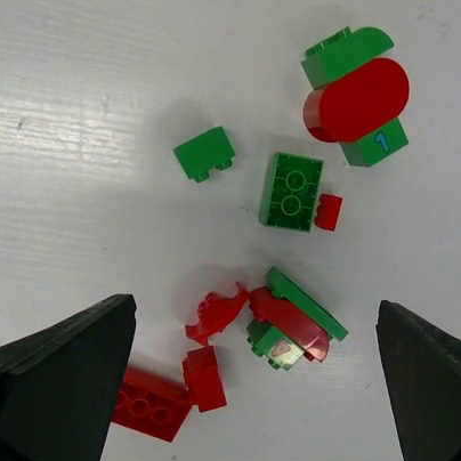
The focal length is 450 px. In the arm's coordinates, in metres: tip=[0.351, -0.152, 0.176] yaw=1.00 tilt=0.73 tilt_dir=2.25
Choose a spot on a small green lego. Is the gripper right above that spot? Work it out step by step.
Small green lego: pixel (207, 152)
Going straight down, the gripper lands at: (199, 238)
Gap right in the image ≈ 0.002 m
Gap up in the image ≈ 0.056 m
Image right, in the arm's axes = (cos(yaw), sin(yaw)) = (cos(1.00), sin(1.00)) = (0.540, 0.841)
Image up, in the arm's axes = (-sin(yaw), cos(yaw)) = (-0.841, 0.540)
Move = gap right × image right + gap up × image up = 0.002 × (0.540, 0.841) + 0.056 × (-0.841, 0.540) = (-0.046, 0.032) m
New position = tip + move = (0.351, -0.152) + (-0.046, 0.032) = (0.305, -0.120) m
Distance to move = √((-0.046)² + 0.032²) = 0.056 m
Lined up (within 0.02 m)? 0.056 ≥ 0.02, so no
